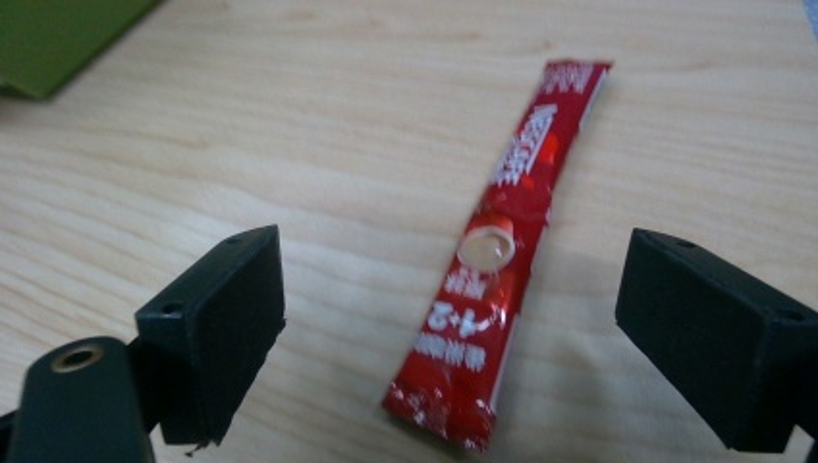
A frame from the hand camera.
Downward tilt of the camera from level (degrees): 57 degrees
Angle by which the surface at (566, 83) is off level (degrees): 11 degrees
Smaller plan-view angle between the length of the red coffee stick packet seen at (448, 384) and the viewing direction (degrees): 29 degrees
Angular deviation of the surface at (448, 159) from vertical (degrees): 90 degrees
